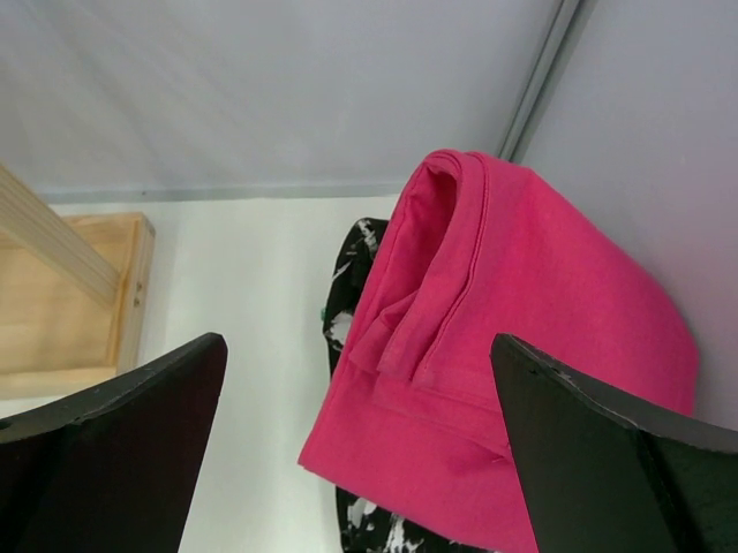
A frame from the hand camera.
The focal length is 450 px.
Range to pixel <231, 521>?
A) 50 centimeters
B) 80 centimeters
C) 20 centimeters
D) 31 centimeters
A
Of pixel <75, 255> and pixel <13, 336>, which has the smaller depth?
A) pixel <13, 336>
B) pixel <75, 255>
B
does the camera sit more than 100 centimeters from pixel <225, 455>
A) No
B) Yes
A
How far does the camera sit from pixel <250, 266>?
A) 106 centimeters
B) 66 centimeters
B
